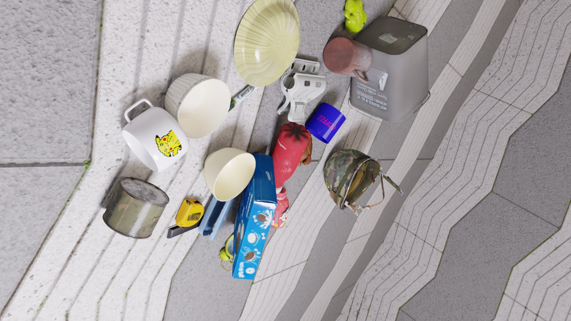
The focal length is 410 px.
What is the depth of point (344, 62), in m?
0.97
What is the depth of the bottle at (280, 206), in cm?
119.6
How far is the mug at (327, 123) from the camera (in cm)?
113.9
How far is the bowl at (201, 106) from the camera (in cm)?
71.3
